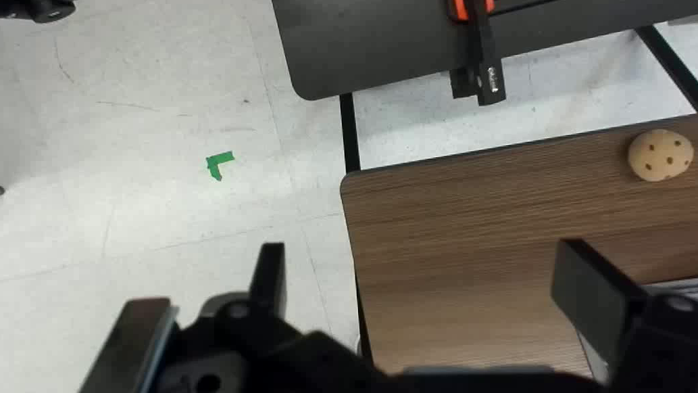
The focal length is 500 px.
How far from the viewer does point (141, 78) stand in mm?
1305

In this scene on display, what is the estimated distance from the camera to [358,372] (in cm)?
8.6

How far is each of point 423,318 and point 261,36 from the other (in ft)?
2.986

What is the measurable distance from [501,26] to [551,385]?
0.386 m

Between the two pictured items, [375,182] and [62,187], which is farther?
[62,187]

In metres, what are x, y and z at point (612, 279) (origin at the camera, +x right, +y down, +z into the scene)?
(0.070, 0.022, 0.132)

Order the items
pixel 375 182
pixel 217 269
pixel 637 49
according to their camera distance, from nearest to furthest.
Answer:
pixel 375 182 → pixel 637 49 → pixel 217 269

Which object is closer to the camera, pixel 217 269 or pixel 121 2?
pixel 121 2

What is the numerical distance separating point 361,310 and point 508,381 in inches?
20.54

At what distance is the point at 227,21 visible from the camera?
4.093 ft

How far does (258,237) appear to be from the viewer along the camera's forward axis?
1424mm

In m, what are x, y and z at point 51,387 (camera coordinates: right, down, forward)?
(-1.016, 0.653, 1.666)

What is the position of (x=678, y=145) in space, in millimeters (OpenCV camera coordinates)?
(313, -49, 480)

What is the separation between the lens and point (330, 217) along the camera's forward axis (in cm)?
139.0

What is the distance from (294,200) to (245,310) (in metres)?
1.273

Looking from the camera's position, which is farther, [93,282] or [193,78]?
[93,282]

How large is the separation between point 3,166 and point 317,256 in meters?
0.939

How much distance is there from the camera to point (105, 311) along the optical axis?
1.548m

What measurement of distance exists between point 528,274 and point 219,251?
105.9 cm

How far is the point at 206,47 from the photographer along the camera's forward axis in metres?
1.269

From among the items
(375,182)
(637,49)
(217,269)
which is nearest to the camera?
(375,182)

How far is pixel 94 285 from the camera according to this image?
4.978 ft

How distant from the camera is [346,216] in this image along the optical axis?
56.2cm
